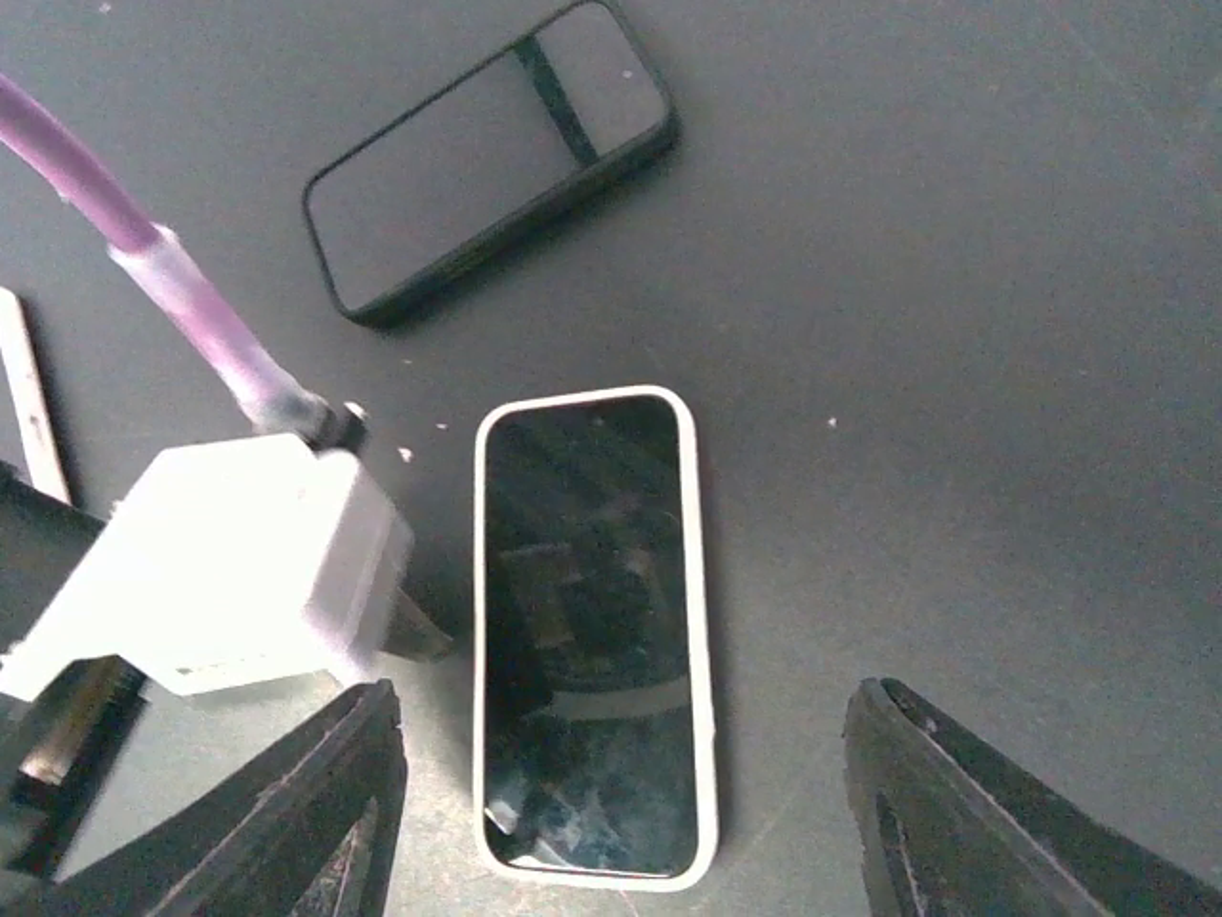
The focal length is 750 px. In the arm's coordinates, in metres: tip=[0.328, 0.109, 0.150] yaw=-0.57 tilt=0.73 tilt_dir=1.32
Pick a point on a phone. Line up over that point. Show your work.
Phone: at (566, 109)
Going straight down, the gripper lands at: (750, 675)
Gap right in the image ≈ -0.056 m
Gap up in the image ≈ 0.204 m
Image right, in the arm's axes = (cos(yaw), sin(yaw)) = (cos(-0.57), sin(-0.57)) = (0.842, -0.540)
Image up, in the arm's axes = (-sin(yaw), cos(yaw)) = (0.540, 0.842)
Move = gap right · image right + gap up · image up = -0.056 · (0.842, -0.540) + 0.204 · (0.540, 0.842) = (0.063, 0.202) m
Target = tip + move = (0.328, 0.109) + (0.063, 0.202) = (0.391, 0.311) m
Distance to move = √(0.063² + 0.202²) = 0.212 m
Lined up before the move (within 0.02 m)? 0.212 ≥ 0.02, so no
